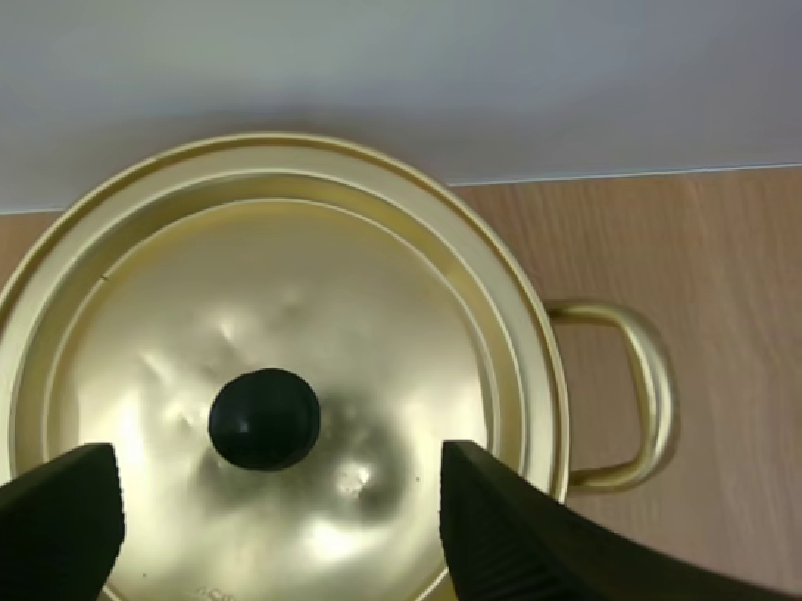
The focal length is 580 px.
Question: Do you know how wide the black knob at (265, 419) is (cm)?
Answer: About 3.0 centimeters

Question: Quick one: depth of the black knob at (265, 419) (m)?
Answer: About 0.143 meters

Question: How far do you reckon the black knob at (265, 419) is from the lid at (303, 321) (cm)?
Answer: About 3.5 centimeters

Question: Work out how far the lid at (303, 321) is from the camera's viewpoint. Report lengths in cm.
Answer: About 16.7 centimeters

